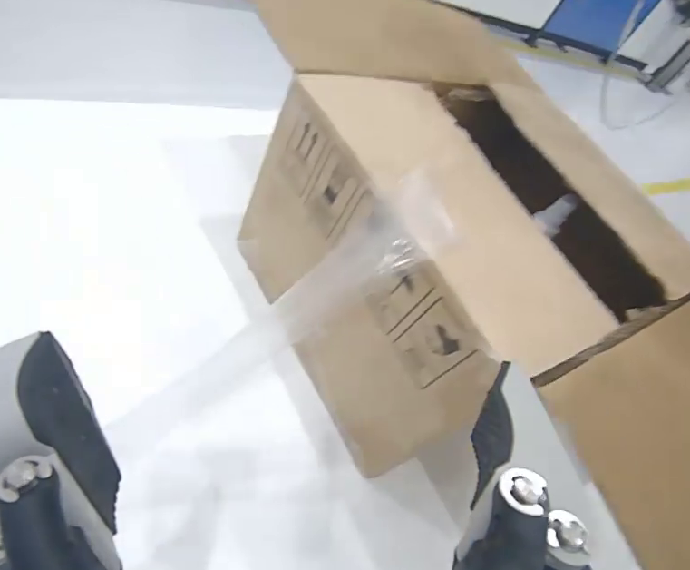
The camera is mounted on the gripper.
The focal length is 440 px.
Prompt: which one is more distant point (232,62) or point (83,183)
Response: point (232,62)

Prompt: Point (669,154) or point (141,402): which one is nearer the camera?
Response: point (141,402)

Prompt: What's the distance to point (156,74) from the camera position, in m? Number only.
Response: 1.59

